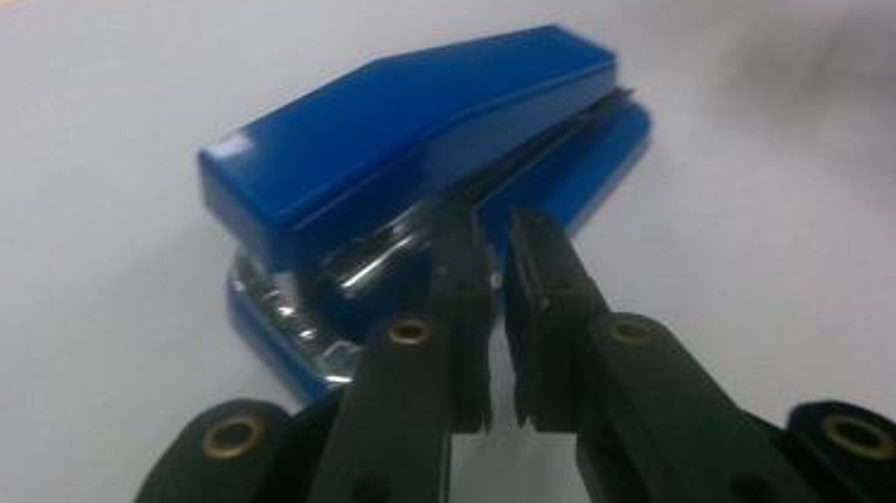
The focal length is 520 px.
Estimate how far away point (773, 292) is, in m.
0.14
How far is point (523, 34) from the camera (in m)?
0.14
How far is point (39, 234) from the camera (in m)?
0.14
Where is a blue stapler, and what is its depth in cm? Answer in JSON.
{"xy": [492, 122], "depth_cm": 10.9}
